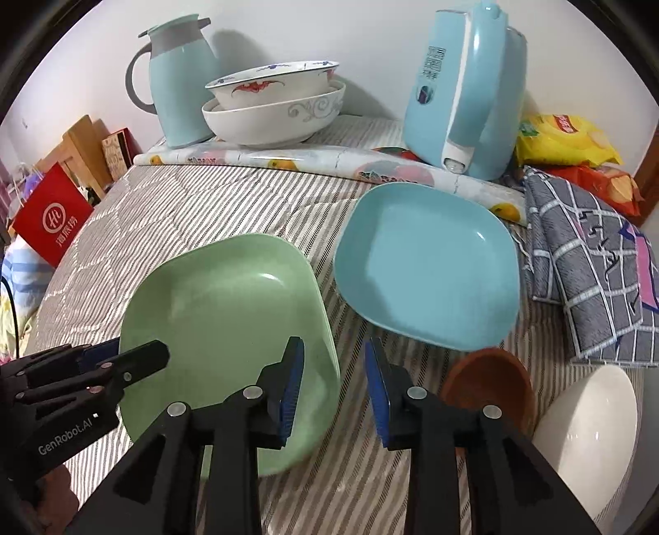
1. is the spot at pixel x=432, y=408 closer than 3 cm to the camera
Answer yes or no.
No
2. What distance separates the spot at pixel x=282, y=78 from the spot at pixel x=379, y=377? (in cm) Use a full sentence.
A string stretched from the spot at pixel x=282, y=78 to the spot at pixel x=379, y=377 would measure 28.0 cm.
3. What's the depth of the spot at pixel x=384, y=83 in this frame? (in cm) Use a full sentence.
Along the camera's viewing axis, the spot at pixel x=384, y=83 is 30.0 cm out.
